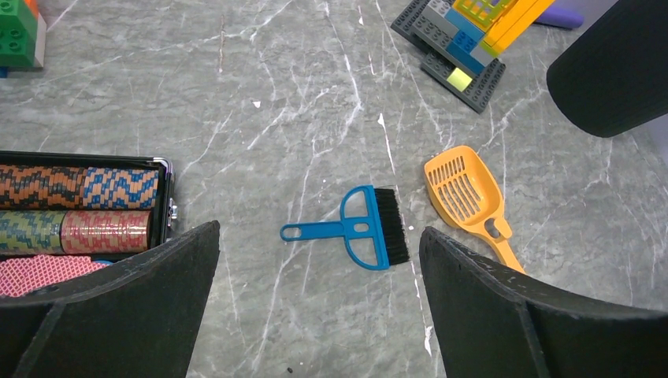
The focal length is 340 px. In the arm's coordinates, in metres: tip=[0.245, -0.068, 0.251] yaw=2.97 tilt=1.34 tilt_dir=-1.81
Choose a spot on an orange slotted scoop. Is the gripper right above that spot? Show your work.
Orange slotted scoop: pixel (462, 188)
Going straight down, the gripper lands at: (260, 301)
Error right in the image ≈ 0.269 m
Error up in the image ≈ 0.167 m
Image right, in the arm's axes = (cos(yaw), sin(yaw)) = (cos(2.97), sin(2.97)) = (-0.985, 0.171)
Image up, in the arm's axes = (-sin(yaw), cos(yaw)) = (-0.171, -0.985)
Move = error right × image right + error up × image up = 0.269 × (-0.985, 0.171) + 0.167 × (-0.171, -0.985) = (-0.294, -0.118) m
Target = tip + move = (0.245, -0.068) + (-0.294, -0.118) = (-0.049, -0.186) m
Distance to move = √((-0.294)² + (-0.118)²) = 0.317 m
Lined up (within 0.02 m)? 0.317 ≥ 0.02, so no
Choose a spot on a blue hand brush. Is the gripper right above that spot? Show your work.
Blue hand brush: pixel (384, 227)
Going straight down, the gripper lands at: (260, 301)
Error right in the image ≈ 0.144 m
Error up in the image ≈ 0.095 m
Image right, in the arm's axes = (cos(yaw), sin(yaw)) = (cos(2.97), sin(2.97)) = (-0.985, 0.171)
Image up, in the arm's axes = (-sin(yaw), cos(yaw)) = (-0.171, -0.985)
Move = error right × image right + error up × image up = 0.144 × (-0.985, 0.171) + 0.095 × (-0.171, -0.985) = (-0.158, -0.069) m
Target = tip + move = (0.245, -0.068) + (-0.158, -0.069) = (0.087, -0.137) m
Distance to move = √((-0.158)² + (-0.069)²) = 0.172 m
Lined up (within 0.02 m)? 0.172 ≥ 0.02, so no
